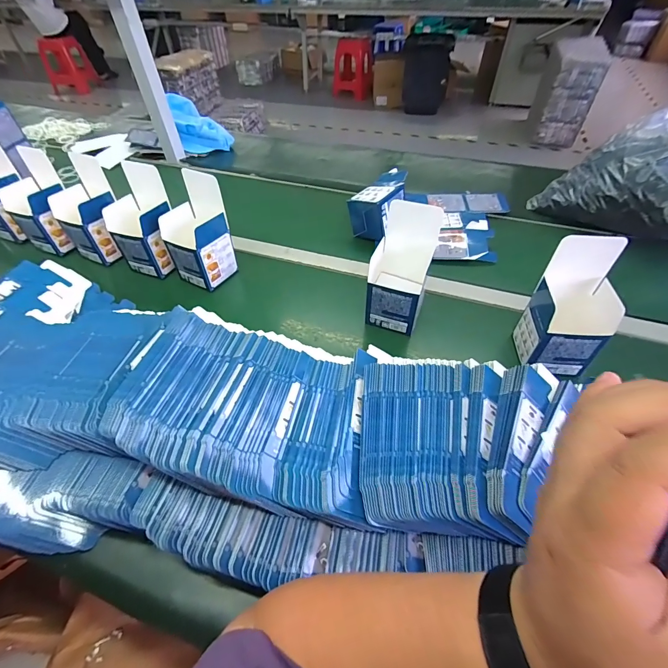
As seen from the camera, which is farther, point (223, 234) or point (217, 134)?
point (217, 134)

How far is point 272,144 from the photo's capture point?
110.7 centimetres

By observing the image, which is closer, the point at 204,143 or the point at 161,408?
the point at 161,408

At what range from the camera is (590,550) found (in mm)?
133

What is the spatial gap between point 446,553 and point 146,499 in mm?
302

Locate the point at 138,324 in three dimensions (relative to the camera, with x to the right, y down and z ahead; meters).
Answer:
(-0.250, -0.012, 0.442)

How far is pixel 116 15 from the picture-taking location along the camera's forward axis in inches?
29.75

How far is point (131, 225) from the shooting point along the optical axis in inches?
25.17

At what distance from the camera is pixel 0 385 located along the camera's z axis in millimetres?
390

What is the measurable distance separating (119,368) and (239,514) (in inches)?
8.30

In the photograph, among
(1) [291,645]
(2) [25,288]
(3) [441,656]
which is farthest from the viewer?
(2) [25,288]

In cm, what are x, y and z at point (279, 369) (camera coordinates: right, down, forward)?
(-6.1, 4.0, 38.8)

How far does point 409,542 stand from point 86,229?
0.737 metres

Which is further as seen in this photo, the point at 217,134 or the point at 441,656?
the point at 217,134

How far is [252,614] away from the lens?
265 mm

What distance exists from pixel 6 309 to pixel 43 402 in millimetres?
200

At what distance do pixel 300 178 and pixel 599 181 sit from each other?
65.4cm

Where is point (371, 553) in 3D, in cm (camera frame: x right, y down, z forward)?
(3.5, 20.9, 32.9)

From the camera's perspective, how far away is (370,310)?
0.569m

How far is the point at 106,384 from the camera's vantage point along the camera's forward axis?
0.381 metres

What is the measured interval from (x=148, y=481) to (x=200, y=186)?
473mm

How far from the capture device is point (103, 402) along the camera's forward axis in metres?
0.365

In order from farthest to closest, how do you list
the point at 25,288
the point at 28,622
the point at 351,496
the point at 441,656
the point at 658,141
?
1. the point at 28,622
2. the point at 658,141
3. the point at 25,288
4. the point at 351,496
5. the point at 441,656
